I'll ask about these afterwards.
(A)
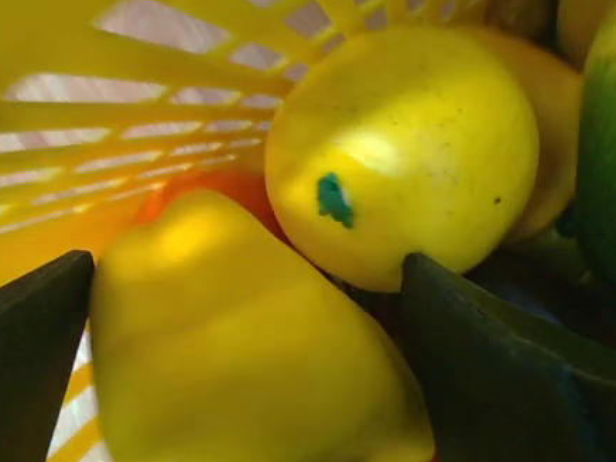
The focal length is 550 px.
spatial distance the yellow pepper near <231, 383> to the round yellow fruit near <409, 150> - 7.1 centimetres
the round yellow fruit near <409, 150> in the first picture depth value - 13.9 centimetres
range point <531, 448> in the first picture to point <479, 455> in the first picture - 2.2 centimetres
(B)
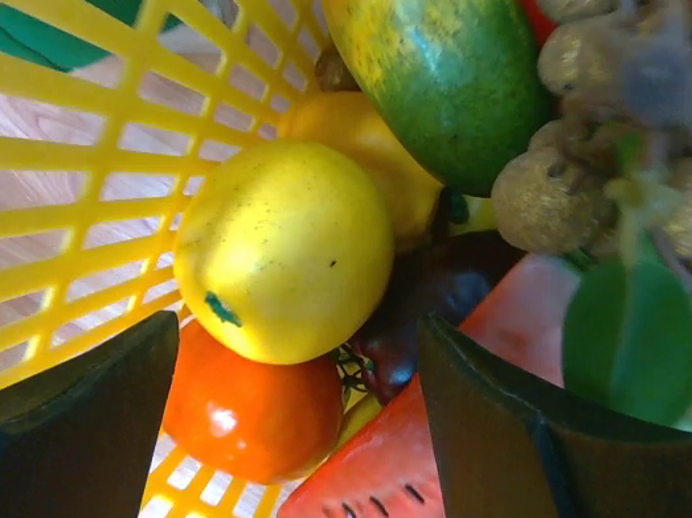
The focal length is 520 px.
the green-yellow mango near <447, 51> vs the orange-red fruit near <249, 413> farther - The orange-red fruit
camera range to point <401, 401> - 17.3 centimetres
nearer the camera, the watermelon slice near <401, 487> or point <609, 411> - Point <609, 411>
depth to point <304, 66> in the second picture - 23.6 centimetres
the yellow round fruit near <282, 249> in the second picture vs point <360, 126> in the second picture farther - Point <360, 126> in the second picture
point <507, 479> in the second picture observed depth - 8.2 centimetres
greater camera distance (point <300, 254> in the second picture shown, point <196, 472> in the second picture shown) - Point <196, 472> in the second picture shown
